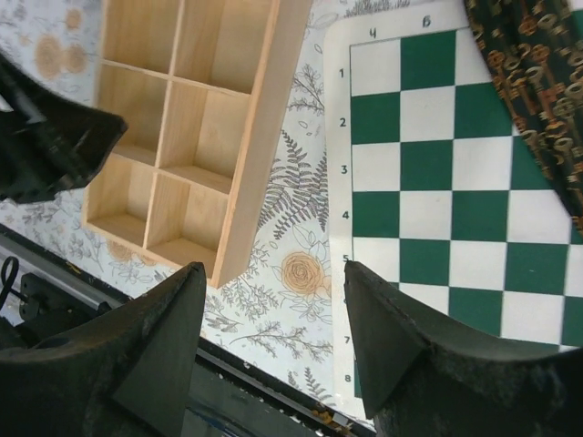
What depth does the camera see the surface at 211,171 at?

approx. 36.6 cm

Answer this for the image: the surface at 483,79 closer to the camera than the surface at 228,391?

yes

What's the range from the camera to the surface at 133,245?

approx. 35.1 cm

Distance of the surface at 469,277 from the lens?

approx. 29.9 cm

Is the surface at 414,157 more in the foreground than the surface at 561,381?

no

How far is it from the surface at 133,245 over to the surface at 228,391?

approx. 18.4 cm

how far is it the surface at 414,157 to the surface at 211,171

approx. 17.9 cm

